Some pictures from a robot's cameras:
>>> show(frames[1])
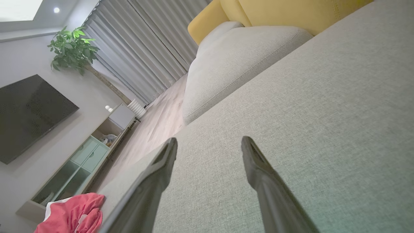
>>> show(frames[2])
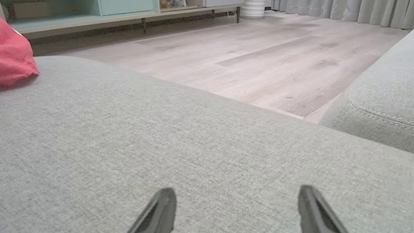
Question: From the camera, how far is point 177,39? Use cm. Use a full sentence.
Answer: The range from the camera to point 177,39 is 237 cm.

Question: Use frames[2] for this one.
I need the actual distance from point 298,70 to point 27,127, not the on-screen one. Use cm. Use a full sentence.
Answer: The real-world distance between point 298,70 and point 27,127 is approximately 161 cm.

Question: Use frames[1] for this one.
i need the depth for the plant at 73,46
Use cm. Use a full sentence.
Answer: Looking through the camera, the plant at 73,46 is about 254 cm away.

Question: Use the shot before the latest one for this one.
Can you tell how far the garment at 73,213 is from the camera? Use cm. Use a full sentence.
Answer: From the lens, the garment at 73,213 is about 40 cm away.

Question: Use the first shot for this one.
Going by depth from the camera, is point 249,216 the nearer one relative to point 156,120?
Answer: yes

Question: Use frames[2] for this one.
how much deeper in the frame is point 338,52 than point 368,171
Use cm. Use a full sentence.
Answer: Taking point 368,171 as the reference, point 338,52 is farther away by 188 cm.

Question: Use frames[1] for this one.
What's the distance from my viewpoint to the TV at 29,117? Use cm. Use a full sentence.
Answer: Looking through the camera, the TV at 29,117 is about 189 cm away.

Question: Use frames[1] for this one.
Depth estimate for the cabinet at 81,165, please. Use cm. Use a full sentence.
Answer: The distance between the lens and the cabinet at 81,165 is 188 cm.

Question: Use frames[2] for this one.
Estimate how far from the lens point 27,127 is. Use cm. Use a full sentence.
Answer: The depth of point 27,127 is 22 cm.

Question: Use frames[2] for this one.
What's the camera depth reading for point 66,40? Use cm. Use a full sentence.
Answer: Point 66,40 is at a depth of 227 cm.

